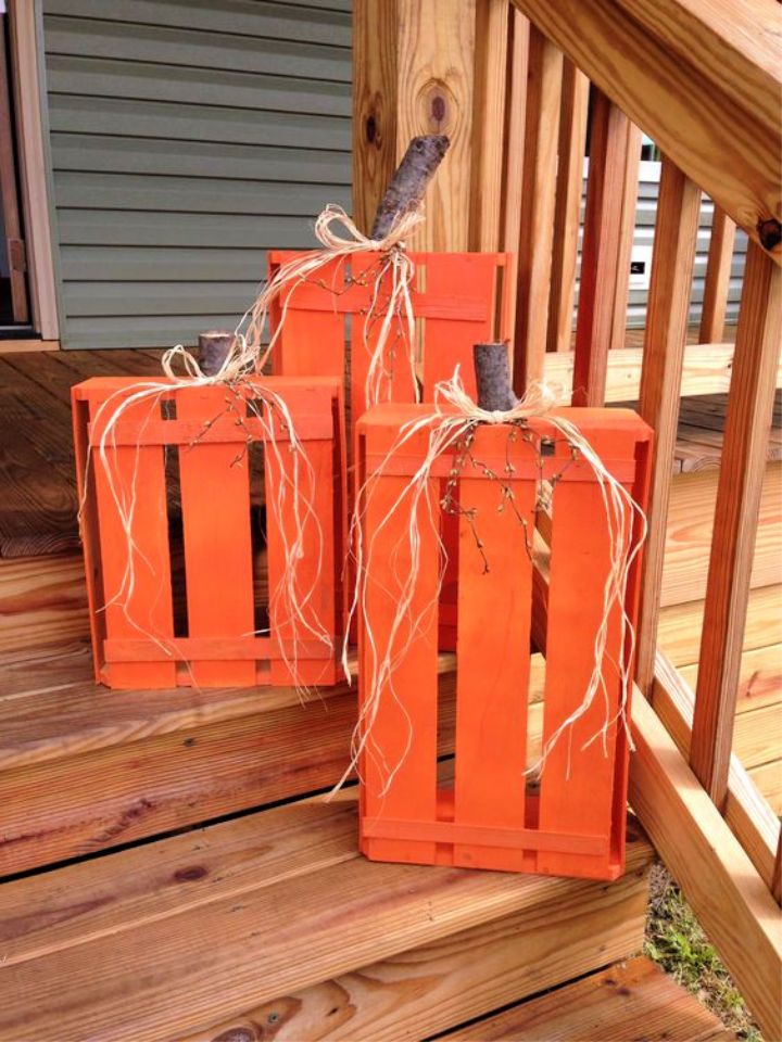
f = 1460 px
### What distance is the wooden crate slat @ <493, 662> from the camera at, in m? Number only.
1.722

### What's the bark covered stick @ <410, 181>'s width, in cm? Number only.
4.7

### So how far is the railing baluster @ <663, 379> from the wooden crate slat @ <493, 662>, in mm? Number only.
410

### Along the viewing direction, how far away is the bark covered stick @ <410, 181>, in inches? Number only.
76.4

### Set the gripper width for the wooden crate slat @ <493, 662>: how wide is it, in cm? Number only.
8.5

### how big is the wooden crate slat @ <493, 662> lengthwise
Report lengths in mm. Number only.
519

